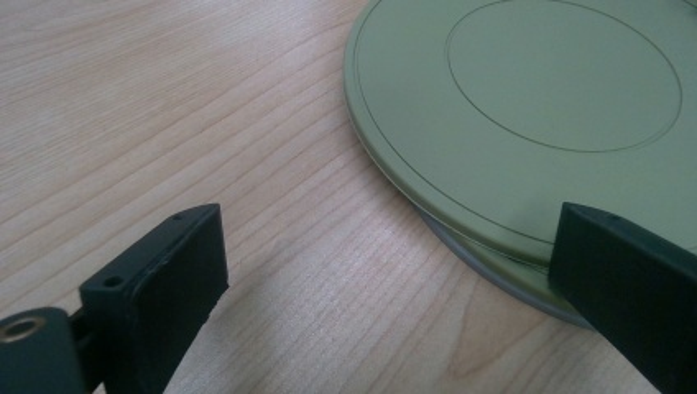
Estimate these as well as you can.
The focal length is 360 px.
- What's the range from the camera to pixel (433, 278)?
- Depth: 10.8 cm.
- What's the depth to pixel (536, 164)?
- Depth: 10.2 cm.
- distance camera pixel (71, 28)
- Pixel (71, 28) sits about 17.1 cm away.
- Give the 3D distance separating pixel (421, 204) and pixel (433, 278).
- My estimate is 2.4 cm.
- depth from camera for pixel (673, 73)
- About 12.6 cm from the camera.
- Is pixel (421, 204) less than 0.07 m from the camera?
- No.
